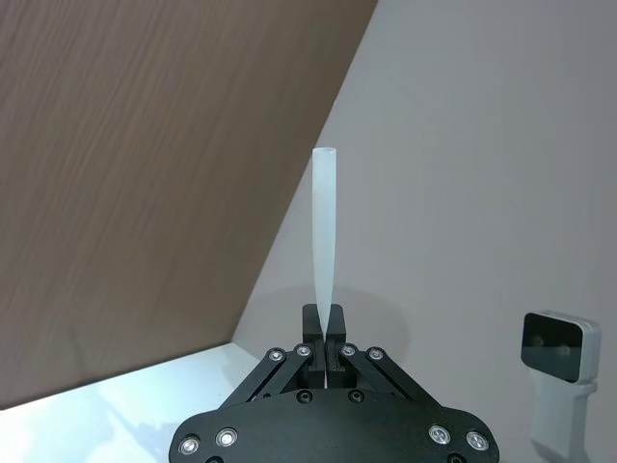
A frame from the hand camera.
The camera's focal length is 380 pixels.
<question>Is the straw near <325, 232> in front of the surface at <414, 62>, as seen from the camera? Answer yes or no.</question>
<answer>yes</answer>
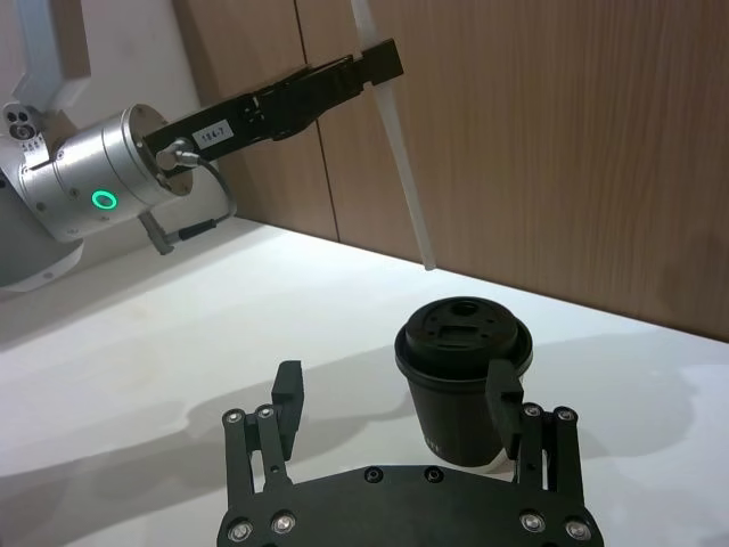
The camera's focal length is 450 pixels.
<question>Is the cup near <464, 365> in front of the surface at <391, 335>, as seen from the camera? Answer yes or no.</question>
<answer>yes</answer>
